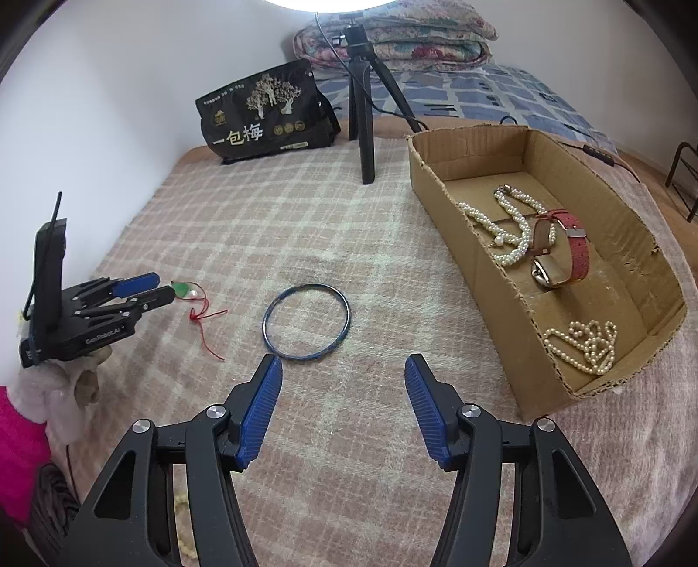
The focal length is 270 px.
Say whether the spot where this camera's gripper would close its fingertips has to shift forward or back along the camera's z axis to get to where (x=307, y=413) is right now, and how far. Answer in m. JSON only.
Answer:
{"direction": "forward", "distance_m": 0.034}

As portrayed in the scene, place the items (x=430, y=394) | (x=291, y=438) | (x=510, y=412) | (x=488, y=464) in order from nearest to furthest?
(x=488, y=464), (x=430, y=394), (x=510, y=412), (x=291, y=438)

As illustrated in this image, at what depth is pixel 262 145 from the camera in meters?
0.383

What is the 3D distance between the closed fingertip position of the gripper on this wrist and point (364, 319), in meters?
0.067

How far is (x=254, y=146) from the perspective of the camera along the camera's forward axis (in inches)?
15.25

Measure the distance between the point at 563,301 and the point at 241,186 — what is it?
41.6 cm

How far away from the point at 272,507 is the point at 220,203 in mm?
369

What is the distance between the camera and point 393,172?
29.5cm

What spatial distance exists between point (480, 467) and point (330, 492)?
120 millimetres

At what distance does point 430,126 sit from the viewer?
355 millimetres

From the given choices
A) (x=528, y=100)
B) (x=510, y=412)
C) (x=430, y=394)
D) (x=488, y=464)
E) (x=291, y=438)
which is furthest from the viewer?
(x=528, y=100)

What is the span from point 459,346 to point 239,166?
0.434 meters

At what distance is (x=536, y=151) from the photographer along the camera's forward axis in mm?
219

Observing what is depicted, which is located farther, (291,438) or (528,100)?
(528,100)

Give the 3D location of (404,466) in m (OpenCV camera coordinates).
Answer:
(0.036, 0.105, 0.132)

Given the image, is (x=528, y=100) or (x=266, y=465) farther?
(x=528, y=100)

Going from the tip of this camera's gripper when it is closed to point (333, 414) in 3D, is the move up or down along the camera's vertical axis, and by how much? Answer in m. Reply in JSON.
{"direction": "down", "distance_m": 0.043}

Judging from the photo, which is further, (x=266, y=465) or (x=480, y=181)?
(x=480, y=181)

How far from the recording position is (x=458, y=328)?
6.82 inches

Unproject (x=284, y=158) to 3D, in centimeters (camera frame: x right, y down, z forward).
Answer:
(-9.3, -20.6, 37.9)

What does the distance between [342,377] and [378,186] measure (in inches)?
8.27

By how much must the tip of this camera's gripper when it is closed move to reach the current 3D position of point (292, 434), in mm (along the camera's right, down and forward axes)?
(-35, 58, 27)

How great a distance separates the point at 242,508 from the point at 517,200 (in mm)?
358

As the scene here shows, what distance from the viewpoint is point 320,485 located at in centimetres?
13.4

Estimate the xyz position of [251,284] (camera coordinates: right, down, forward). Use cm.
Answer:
(-8.6, -0.5, 24.0)

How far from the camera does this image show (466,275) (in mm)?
185

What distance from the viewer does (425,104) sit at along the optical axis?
1.556 feet
